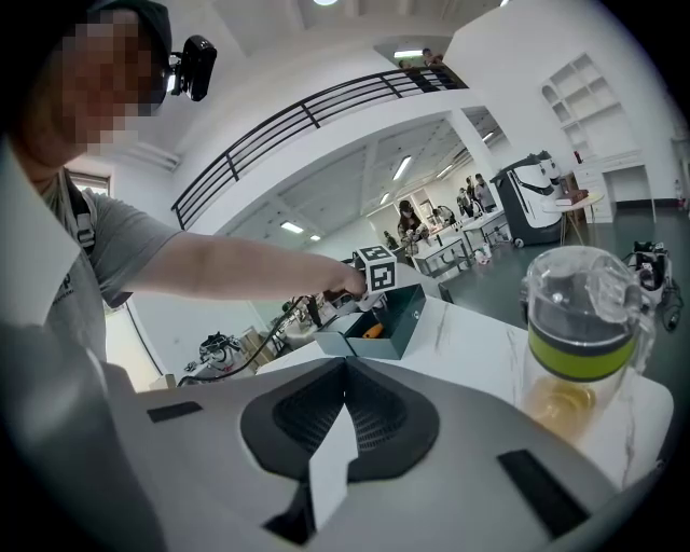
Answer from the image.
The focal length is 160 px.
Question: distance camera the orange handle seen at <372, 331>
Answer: Somewhere near 38.7 cm.

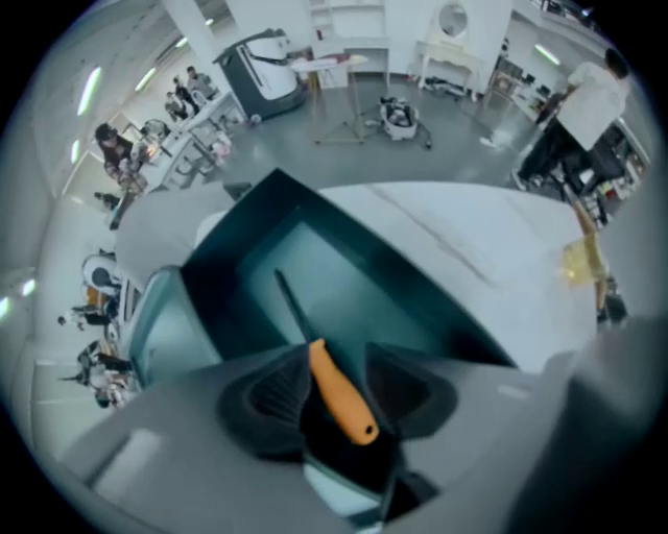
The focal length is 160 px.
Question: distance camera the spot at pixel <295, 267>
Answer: Somewhere near 14.7 cm.

